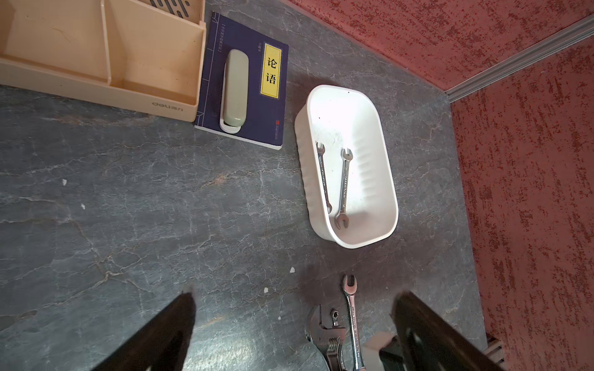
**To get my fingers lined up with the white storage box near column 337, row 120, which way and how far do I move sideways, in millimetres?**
right 87

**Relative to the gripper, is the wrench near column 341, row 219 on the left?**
No

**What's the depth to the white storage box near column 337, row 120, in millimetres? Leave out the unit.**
425

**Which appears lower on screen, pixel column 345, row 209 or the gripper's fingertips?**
The gripper's fingertips

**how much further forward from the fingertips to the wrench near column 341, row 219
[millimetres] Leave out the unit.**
250

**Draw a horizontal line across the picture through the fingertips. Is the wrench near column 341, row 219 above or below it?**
Above

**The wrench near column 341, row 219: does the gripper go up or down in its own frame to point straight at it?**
down

